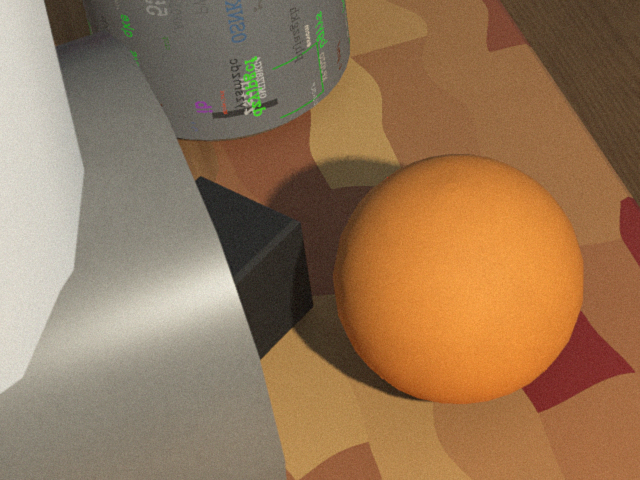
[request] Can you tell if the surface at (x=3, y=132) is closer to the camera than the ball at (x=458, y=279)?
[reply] yes
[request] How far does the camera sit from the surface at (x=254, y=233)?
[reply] ~50.7 cm
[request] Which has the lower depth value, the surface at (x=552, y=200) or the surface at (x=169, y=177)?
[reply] the surface at (x=169, y=177)
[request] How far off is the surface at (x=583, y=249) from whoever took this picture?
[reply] ~54.1 cm
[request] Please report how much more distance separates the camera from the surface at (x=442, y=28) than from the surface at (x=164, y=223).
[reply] ~33.6 cm
